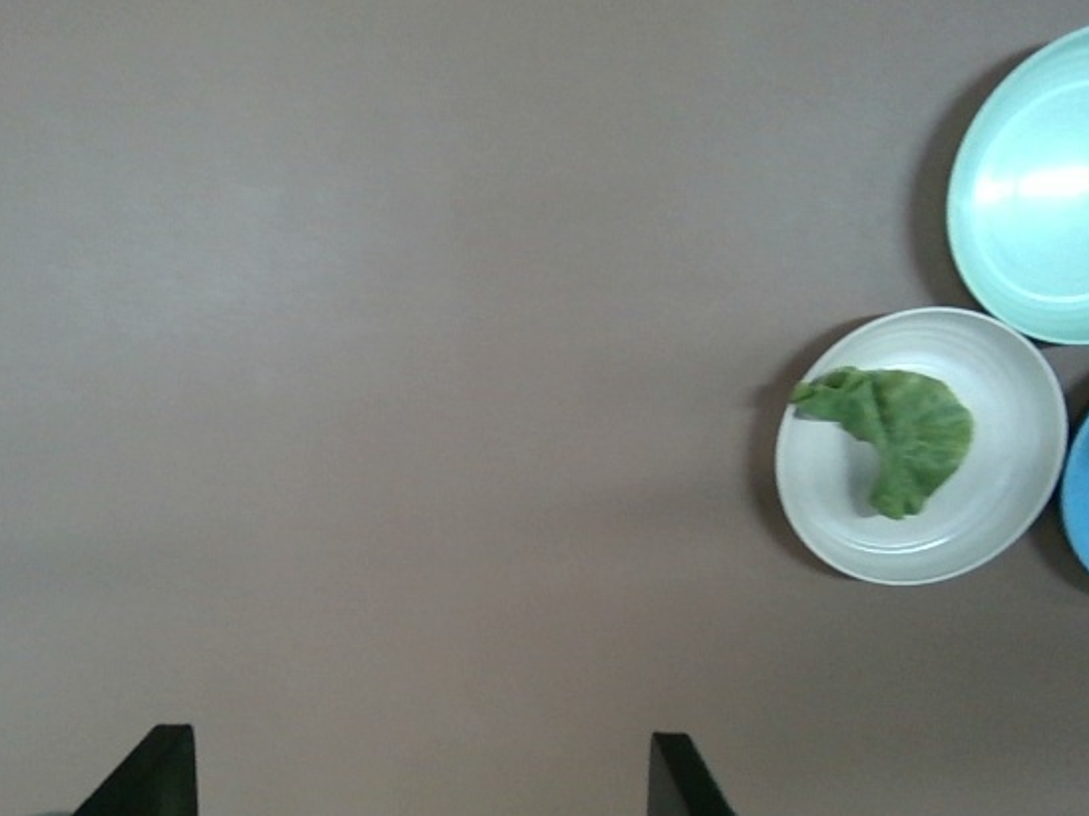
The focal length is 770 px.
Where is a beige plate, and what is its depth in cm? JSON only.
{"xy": [1004, 514], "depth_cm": 55.4}
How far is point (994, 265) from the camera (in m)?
0.523
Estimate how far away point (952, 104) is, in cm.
51.0
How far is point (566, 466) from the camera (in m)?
0.575
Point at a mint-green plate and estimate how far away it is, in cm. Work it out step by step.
Pixel: (1042, 190)
Endpoints: (1024, 60), (1024, 333)
Size in pixels = 333 - 60 = 273 px
Physical size ≈ 17.0 cm
Distance from the camera = focal length · physical size / size in pixels = 770 · 17.0 / 273 = 47.9 cm
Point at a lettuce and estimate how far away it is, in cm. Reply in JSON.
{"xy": [894, 434], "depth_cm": 54.1}
